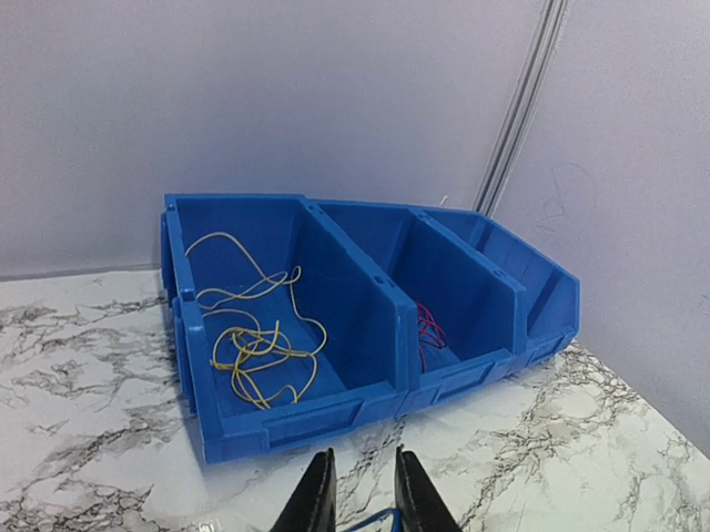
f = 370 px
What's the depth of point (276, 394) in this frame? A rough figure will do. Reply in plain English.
I'd say 301 millimeters.
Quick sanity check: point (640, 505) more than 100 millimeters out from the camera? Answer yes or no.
Yes.
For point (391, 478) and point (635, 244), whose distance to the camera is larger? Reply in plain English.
Farther: point (635, 244)
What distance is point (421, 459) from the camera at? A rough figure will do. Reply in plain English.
Point (421, 459) sits about 285 millimeters away.
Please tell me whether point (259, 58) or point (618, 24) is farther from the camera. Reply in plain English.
Point (618, 24) is further.
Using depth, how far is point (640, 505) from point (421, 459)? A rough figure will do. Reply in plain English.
It comes to 256 millimeters.
